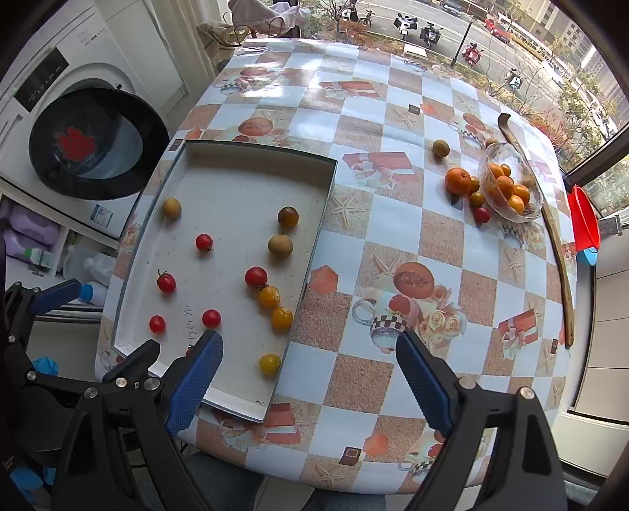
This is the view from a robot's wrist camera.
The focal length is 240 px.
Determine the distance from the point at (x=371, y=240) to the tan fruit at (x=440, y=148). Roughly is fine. 18 cm.
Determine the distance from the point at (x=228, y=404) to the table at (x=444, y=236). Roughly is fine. 32 cm.
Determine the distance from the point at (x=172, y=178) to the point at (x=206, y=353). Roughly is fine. 27 cm.
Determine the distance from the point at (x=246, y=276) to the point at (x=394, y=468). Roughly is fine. 29 cm.
